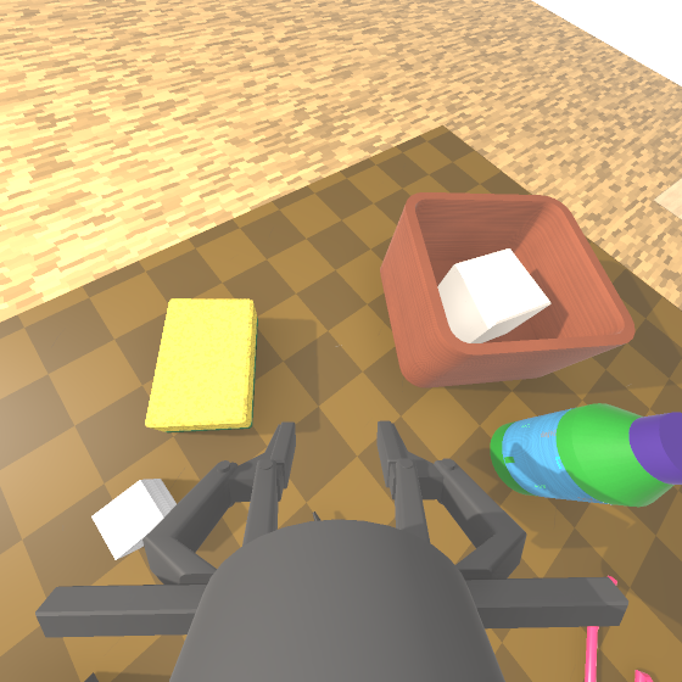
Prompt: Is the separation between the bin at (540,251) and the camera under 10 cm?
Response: No.

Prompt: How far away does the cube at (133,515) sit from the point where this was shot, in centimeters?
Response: 15.7

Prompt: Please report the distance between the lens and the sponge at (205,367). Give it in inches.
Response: 7.5

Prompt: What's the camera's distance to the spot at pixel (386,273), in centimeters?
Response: 25.9

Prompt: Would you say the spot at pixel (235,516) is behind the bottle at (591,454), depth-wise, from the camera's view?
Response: Yes.

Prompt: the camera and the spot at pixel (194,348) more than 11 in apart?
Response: No.

